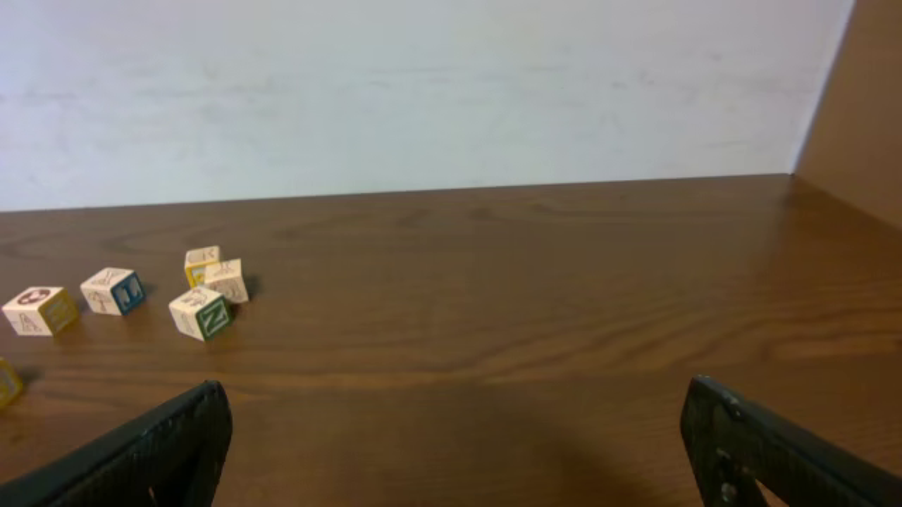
the white block at column 223, row 279 width (real) ... 2.8 cm.
